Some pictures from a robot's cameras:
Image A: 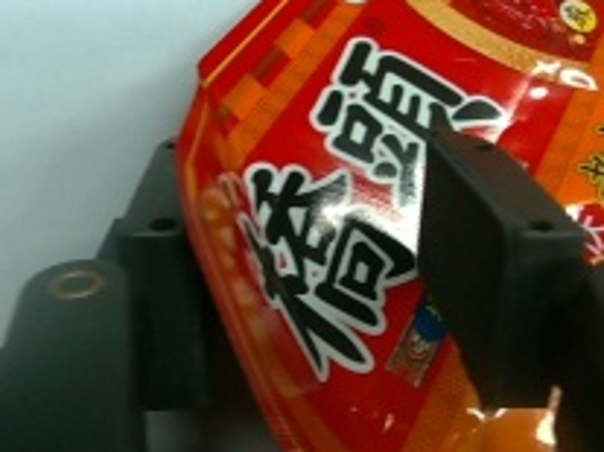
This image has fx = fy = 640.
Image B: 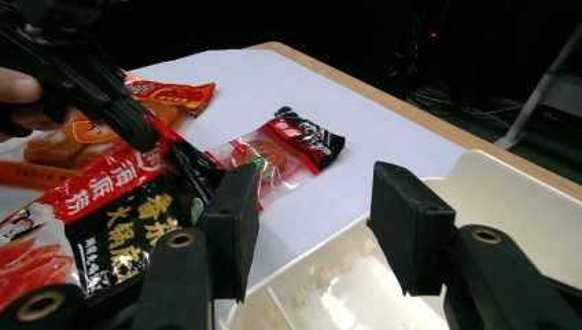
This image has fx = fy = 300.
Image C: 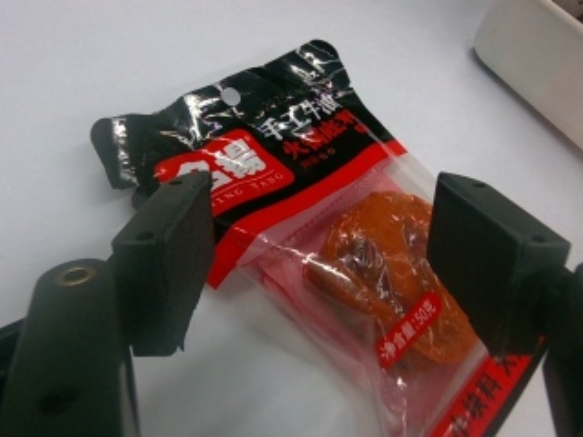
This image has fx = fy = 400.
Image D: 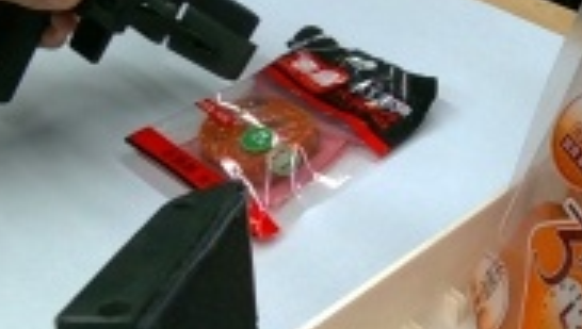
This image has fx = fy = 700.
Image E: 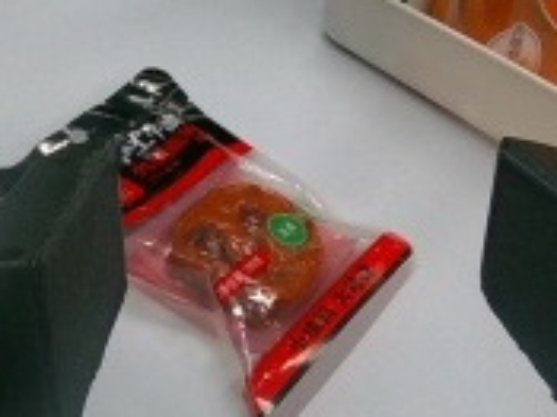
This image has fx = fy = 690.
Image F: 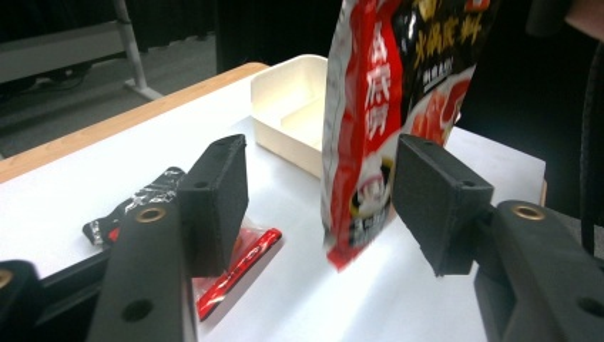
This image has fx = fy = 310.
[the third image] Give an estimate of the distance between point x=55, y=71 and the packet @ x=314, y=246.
about 5.1 in
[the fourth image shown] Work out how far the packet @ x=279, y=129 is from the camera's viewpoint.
about 15.1 in
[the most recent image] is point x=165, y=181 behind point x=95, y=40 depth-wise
nope
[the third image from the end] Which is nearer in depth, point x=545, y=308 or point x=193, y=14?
point x=545, y=308
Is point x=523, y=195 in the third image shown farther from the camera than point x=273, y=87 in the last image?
nope
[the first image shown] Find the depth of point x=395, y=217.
about 4.4 in
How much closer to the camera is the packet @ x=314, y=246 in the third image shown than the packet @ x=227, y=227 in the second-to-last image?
5.9 in
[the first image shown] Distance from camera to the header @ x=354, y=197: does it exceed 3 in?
yep
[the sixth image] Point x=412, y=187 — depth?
about 3.7 in
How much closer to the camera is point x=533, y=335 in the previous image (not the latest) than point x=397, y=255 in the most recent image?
8.6 in
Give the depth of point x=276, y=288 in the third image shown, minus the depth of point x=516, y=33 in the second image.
-57.4 in
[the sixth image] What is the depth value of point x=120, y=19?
about 60.4 in
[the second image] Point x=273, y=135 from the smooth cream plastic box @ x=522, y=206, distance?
about 10.2 in
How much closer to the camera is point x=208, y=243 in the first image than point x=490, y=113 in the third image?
5.5 in
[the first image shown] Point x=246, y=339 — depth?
about 3.3 in
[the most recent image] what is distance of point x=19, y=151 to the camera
about 53.1 in
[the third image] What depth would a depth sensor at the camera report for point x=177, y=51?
about 7.3 in
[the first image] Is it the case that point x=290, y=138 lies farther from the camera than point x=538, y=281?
yep
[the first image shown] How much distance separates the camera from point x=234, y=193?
about 4.0 in
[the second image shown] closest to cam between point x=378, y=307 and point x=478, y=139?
point x=378, y=307
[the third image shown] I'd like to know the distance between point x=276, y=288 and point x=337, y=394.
about 1.5 in
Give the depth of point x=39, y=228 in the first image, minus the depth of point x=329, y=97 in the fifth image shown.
-11.0 in
